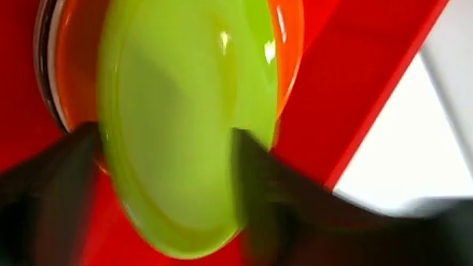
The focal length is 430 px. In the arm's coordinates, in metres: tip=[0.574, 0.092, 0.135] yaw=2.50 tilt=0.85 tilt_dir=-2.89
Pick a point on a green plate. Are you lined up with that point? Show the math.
Green plate: pixel (188, 72)
Spot straight below the gripper: (154, 129)
Gap right in the picture ≈ 0.018 m
Gap up in the picture ≈ 0.018 m
Picture right, in the arm's axes = (cos(yaw), sin(yaw)) = (cos(2.50), sin(2.50)) = (-0.801, 0.598)
Picture up, in the arm's axes = (-sin(yaw), cos(yaw)) = (-0.598, -0.801)
Move = gap right × picture right + gap up × picture up = 0.018 × (-0.801, 0.598) + 0.018 × (-0.598, -0.801) = (-0.025, -0.004) m
New position = tip + move = (0.574, 0.092) + (-0.025, -0.004) = (0.549, 0.088) m
Distance to move = √((-0.025)² + (-0.004)²) = 0.025 m
Lined up (within 0.02 m)? 0.025 ≥ 0.02, so no
